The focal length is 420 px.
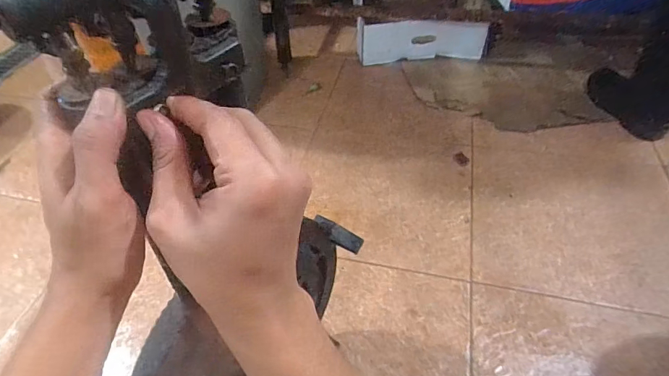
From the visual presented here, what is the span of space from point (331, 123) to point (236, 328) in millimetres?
982

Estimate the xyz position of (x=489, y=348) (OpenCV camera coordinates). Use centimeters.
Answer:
(24.9, 26.2, 69.4)

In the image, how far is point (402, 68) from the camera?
134.2 cm

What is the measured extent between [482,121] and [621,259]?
459 millimetres

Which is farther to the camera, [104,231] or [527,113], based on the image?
[527,113]

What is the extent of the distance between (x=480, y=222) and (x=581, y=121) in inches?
17.28

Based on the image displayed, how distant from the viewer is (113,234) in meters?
0.202

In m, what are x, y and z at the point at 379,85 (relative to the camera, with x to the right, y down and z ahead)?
(0.131, -0.310, 1.285)

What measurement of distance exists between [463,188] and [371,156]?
0.229m

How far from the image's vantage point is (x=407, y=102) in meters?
1.212

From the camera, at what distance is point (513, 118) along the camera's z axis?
3.872 ft

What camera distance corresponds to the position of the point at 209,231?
189mm

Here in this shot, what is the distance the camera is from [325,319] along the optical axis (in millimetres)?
732

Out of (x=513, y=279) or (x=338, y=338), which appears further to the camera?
(x=513, y=279)

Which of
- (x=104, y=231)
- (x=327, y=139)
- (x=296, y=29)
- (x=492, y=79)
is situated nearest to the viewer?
(x=104, y=231)

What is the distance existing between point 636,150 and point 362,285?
2.478ft

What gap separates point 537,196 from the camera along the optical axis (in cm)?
95.0

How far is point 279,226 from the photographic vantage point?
198mm

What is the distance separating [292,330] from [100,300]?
0.106 metres

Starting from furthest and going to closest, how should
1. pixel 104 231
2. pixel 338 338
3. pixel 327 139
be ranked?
pixel 327 139
pixel 338 338
pixel 104 231

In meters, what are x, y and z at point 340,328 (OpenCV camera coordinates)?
(0.007, 0.246, 0.724)

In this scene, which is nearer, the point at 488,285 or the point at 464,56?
the point at 488,285

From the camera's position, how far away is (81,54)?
0.205 metres
